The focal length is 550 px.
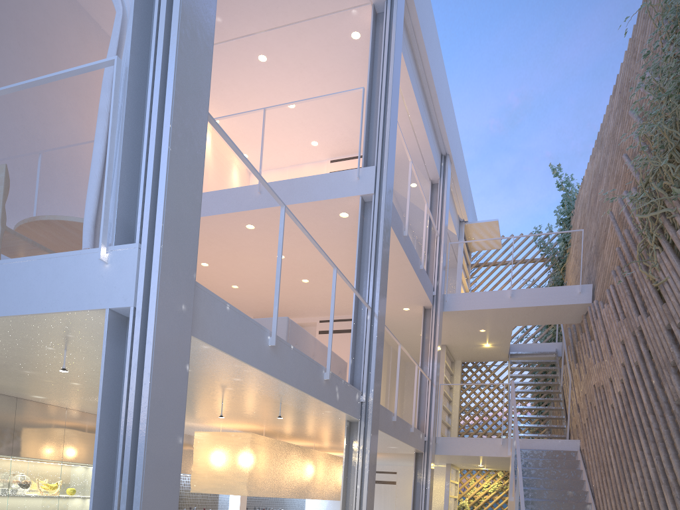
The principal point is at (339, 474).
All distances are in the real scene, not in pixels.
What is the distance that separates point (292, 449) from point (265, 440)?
43 centimetres

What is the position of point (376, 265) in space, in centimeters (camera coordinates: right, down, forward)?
(21, -122, 317)

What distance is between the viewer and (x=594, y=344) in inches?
168

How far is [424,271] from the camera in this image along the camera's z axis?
4.55 metres

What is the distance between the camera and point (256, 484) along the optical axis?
367 centimetres

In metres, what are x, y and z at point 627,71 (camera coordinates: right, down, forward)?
(2.06, -2.90, 3.93)

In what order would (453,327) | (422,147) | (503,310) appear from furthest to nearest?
(453,327) > (503,310) > (422,147)

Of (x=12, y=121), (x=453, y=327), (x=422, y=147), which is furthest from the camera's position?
(x=453, y=327)

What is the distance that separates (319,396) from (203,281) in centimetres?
273

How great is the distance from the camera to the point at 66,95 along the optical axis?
3323 millimetres

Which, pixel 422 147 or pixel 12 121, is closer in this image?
pixel 12 121

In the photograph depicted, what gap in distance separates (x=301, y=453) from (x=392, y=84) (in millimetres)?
2473

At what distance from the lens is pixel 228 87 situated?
4010mm

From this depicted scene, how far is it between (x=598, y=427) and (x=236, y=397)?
2.71 m

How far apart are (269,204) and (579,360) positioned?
3.01 meters

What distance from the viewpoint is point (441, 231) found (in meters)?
4.96

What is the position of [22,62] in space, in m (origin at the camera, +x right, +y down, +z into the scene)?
(-1.77, -2.30, 3.05)

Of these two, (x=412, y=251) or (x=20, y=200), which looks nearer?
(x=20, y=200)

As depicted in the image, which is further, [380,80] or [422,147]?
[422,147]

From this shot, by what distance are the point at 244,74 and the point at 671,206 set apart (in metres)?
3.03

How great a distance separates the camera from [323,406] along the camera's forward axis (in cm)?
274

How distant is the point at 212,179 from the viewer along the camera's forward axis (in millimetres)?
4505

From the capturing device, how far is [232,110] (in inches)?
167
